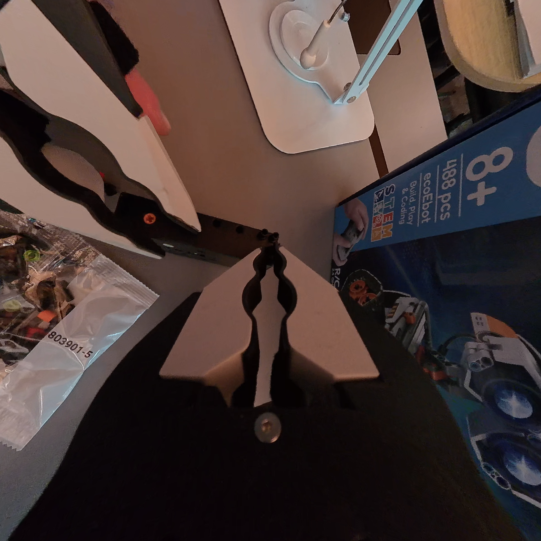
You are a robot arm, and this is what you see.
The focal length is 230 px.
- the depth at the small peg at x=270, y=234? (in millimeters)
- 158 mm
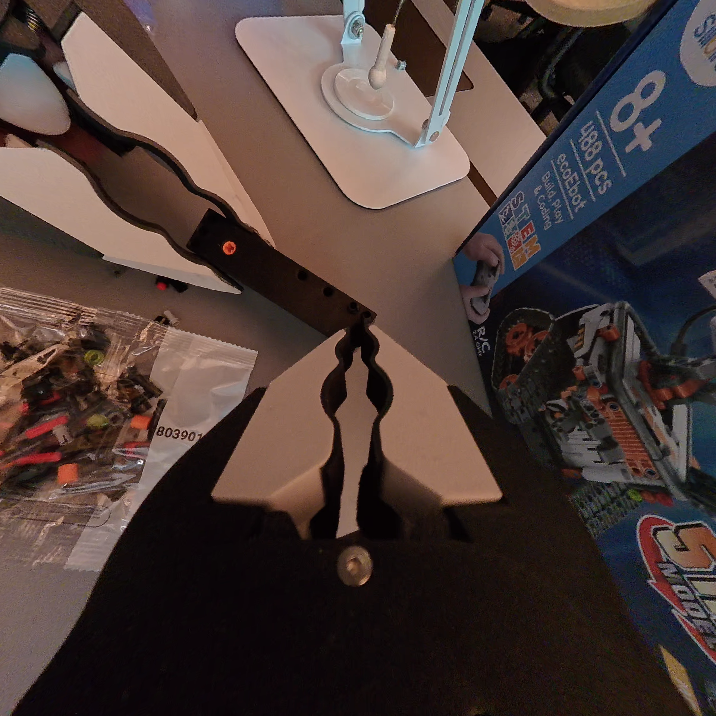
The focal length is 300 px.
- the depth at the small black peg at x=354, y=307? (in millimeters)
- 165 mm
